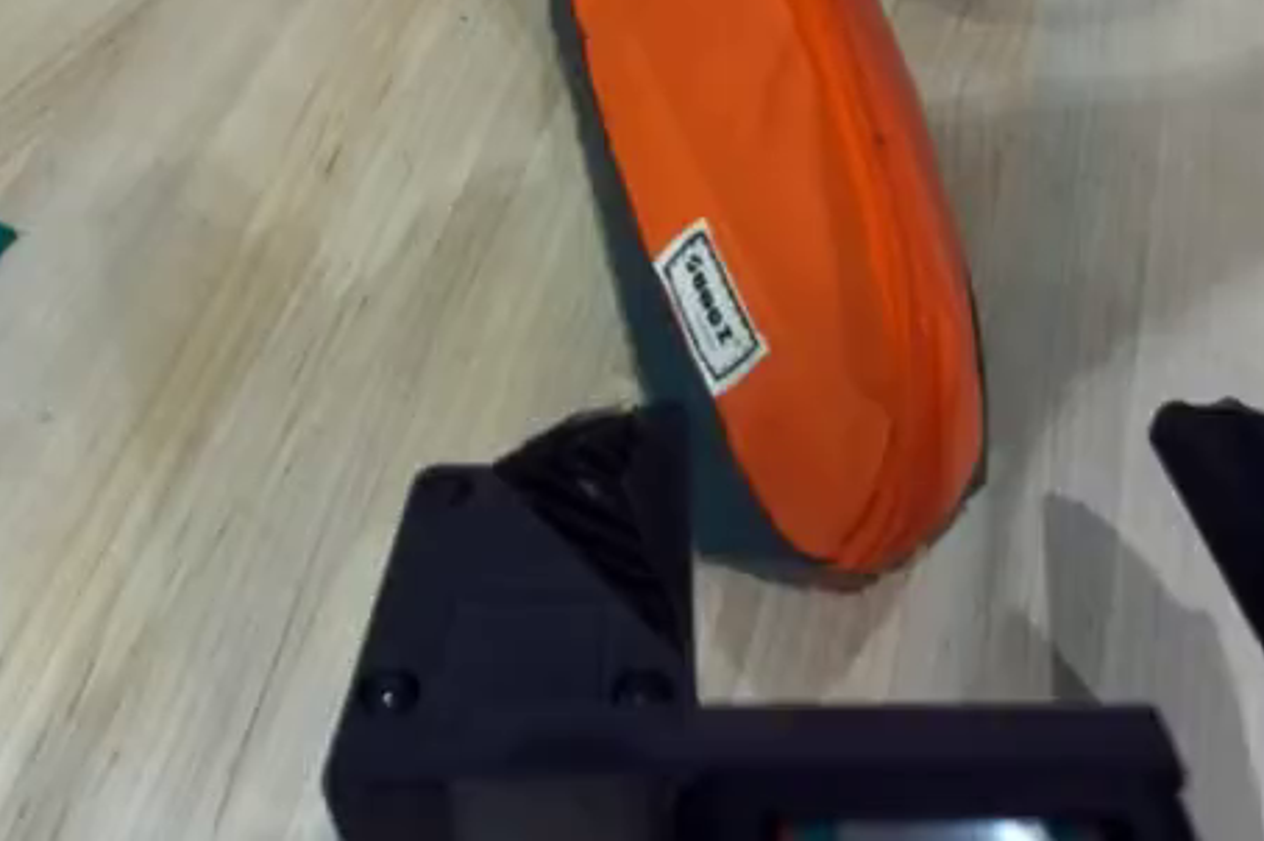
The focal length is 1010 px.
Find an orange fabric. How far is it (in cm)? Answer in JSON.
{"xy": [744, 59], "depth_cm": 21.8}
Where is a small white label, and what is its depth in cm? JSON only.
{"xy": [725, 341], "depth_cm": 22.9}
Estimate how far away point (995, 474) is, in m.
0.26
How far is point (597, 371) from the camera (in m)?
0.27
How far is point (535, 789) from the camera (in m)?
0.10
